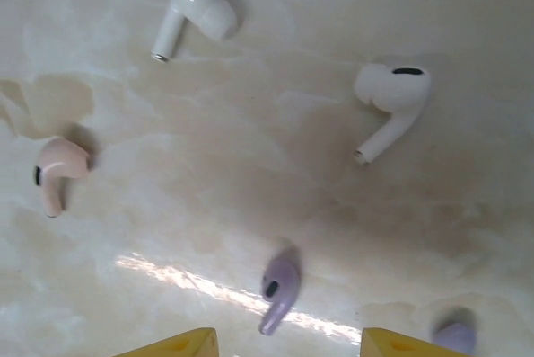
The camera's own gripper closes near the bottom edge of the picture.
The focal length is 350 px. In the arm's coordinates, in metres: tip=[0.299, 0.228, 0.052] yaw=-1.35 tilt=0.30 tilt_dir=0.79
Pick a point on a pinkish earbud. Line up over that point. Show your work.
Pinkish earbud: at (56, 167)
Going straight down, the gripper lands at: (307, 282)
Error right in the picture ≈ -0.091 m
Error up in the picture ≈ 0.044 m
Picture right, in the arm's axes = (cos(yaw), sin(yaw)) = (cos(-1.35), sin(-1.35)) = (0.219, -0.976)
Picture up, in the arm's axes = (-sin(yaw), cos(yaw)) = (0.976, 0.219)
Move = error right × picture right + error up × picture up = -0.091 × (0.219, -0.976) + 0.044 × (0.976, 0.219) = (0.023, 0.098) m
Goal = tip + move = (0.299, 0.228) + (0.023, 0.098) = (0.322, 0.326) m
Length of the move = √(0.023² + 0.098²) = 0.101 m
Lined up before moving (within 0.02 m)? 0.101 ≥ 0.02, so no
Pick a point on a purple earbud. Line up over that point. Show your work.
Purple earbud: at (279, 289)
Going straight down, the gripper lands at: (307, 282)
Error right in the picture ≈ -0.011 m
Error up in the picture ≈ -0.002 m
Picture right, in the arm's axes = (cos(yaw), sin(yaw)) = (cos(-1.35), sin(-1.35)) = (0.219, -0.976)
Picture up, in the arm's axes = (-sin(yaw), cos(yaw)) = (0.976, 0.219)
Move = error right × picture right + error up × picture up = -0.011 × (0.219, -0.976) + (-0.002) × (0.976, 0.219) = (-0.004, 0.010) m
Goal = tip + move = (0.299, 0.228) + (-0.004, 0.010) = (0.295, 0.238) m
Length of the move = √((-0.004)² + 0.010²) = 0.011 m
Lined up before moving (within 0.02 m)? 0.011 < 0.02, so yes
